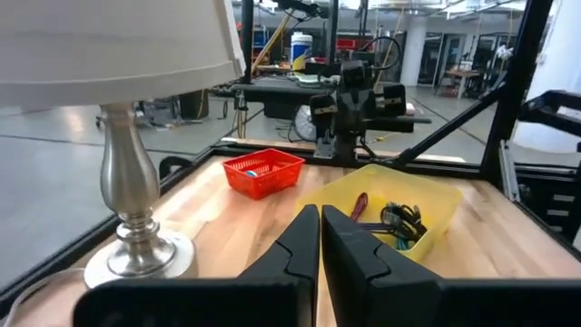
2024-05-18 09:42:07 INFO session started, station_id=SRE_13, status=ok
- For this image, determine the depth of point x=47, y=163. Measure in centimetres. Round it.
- Approx. 244 cm
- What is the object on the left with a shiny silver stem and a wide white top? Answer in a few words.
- A table lamp
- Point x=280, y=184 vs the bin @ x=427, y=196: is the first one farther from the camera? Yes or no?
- Yes
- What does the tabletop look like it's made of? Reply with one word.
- Wood
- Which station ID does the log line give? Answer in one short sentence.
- The station ID in the log line is SRE_13.
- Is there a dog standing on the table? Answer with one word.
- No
